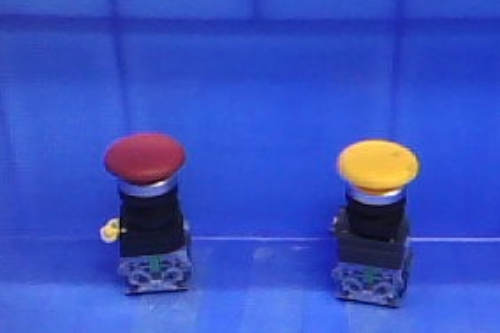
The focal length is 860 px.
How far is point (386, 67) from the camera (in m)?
0.421
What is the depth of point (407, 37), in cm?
41.3
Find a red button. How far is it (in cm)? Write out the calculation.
Location: (145, 157)
Edges: (104, 158), (185, 158)
Size in the image = 185 - 104 = 81 px
Real size ≈ 3.7 cm
Depth = focal length × real size / size in the image = 860 × 3.7 / 81 = 39.3 cm
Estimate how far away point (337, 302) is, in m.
0.425
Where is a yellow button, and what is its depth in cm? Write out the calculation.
Location: (375, 166)
Edges: (338, 166), (418, 166)
Size in the image = 418 - 338 = 80 px
Real size ≈ 3.6 cm
Depth = focal length × real size / size in the image = 860 × 3.6 / 80 = 38.7 cm
